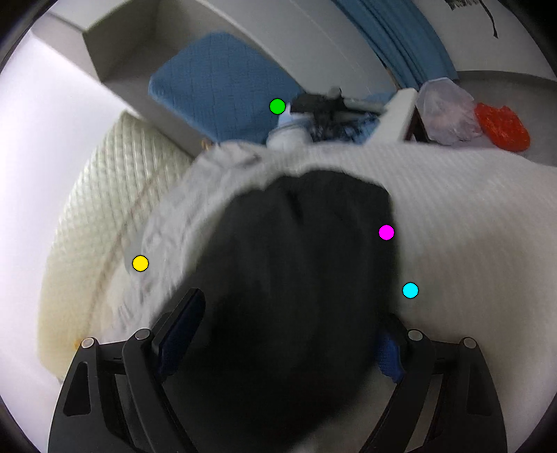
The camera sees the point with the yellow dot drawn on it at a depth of 44.6cm.
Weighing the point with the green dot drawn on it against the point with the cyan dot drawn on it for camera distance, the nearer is the point with the cyan dot drawn on it.
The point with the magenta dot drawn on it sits 9.9cm from the camera.
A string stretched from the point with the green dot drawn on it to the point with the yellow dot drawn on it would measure 61.6cm.
